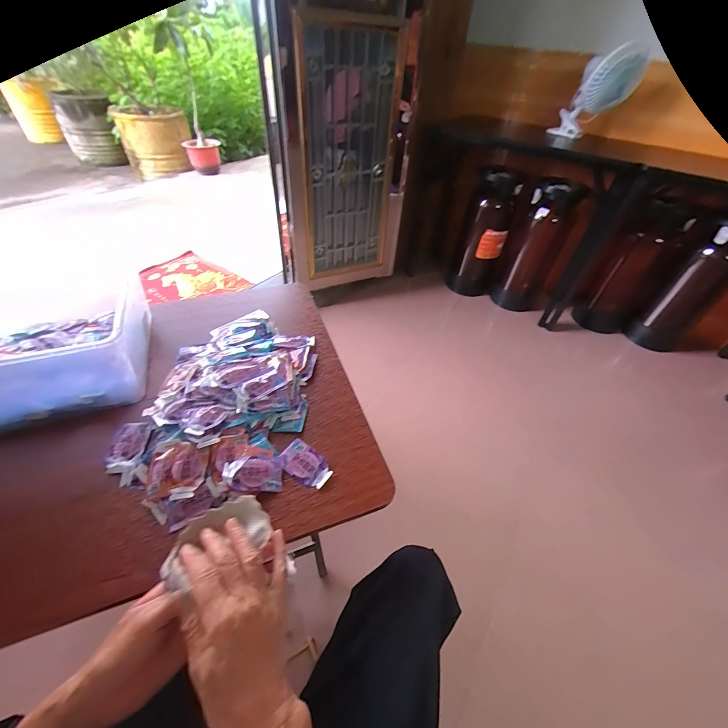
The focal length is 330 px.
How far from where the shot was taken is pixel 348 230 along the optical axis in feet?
4.821

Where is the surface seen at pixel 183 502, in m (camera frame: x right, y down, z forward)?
(-0.231, 0.177, 0.418)

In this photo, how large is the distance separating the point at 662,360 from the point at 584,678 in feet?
4.656

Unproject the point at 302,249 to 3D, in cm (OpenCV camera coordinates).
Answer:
(-27.2, -50.3, 144.3)

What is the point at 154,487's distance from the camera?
1.407 ft

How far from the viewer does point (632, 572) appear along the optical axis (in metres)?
1.308

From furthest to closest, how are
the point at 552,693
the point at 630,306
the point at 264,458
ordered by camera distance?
1. the point at 630,306
2. the point at 552,693
3. the point at 264,458

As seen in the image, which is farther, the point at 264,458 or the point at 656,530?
the point at 656,530

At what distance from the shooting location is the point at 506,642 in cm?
128.7

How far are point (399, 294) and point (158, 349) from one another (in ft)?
4.510

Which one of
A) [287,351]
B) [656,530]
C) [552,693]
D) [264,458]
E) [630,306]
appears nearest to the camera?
[264,458]

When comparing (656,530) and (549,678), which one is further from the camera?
(656,530)

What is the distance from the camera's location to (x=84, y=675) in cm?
25.9

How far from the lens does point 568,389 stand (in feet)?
6.083

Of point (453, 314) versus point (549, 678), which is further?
point (453, 314)

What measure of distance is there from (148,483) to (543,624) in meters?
1.526

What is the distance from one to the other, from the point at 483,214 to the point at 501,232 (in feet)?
0.407

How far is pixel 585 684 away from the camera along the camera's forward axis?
1.166m

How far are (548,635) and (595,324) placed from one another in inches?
55.61

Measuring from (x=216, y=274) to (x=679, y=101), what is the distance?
2.125 m

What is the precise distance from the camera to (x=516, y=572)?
1377 mm

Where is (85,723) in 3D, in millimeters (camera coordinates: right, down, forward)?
(-215, 278, 253)

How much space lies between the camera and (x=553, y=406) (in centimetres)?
186.3
